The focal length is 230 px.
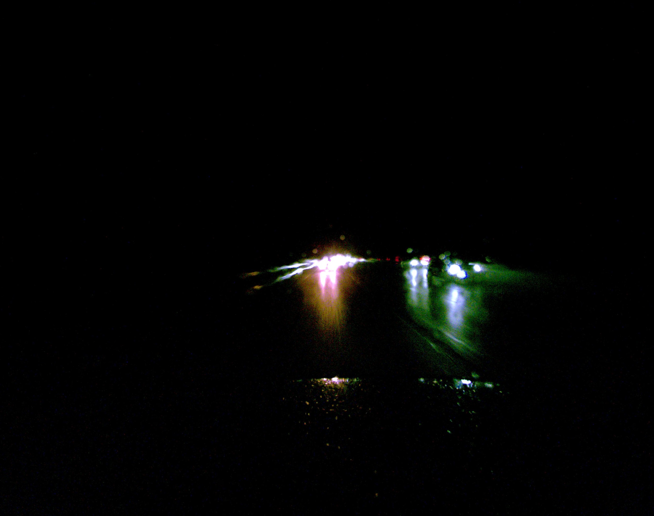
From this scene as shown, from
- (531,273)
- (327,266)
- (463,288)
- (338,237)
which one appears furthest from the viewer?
(327,266)

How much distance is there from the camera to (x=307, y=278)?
66.1 ft

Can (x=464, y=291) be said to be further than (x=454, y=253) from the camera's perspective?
Yes

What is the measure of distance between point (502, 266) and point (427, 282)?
1016 centimetres

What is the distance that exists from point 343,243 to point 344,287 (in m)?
9.59

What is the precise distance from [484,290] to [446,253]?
9204 millimetres

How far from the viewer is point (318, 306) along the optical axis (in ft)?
26.3

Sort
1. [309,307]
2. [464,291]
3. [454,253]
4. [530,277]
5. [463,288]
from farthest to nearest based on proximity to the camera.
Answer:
[530,277] → [463,288] → [464,291] → [309,307] → [454,253]

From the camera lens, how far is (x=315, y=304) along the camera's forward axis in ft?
27.2

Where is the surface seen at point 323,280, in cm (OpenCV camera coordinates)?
(-39, 151, 1741)

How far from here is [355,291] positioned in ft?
37.6

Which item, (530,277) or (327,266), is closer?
(530,277)

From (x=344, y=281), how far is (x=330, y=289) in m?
4.22

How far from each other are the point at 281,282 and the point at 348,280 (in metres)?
4.92

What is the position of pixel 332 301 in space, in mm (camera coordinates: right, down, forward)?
(169, 1595, 8901)

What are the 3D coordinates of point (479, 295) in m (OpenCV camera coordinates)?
(6.07, 1.39, 9.20)

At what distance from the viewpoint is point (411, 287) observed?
12.1m

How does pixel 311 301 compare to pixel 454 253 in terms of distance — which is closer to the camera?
pixel 454 253

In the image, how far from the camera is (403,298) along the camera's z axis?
9.13 meters

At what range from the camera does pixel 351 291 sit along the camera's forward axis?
37.2 feet

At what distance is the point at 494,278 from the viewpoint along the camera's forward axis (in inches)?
573

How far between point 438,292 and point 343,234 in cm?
862

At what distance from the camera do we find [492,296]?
886 centimetres
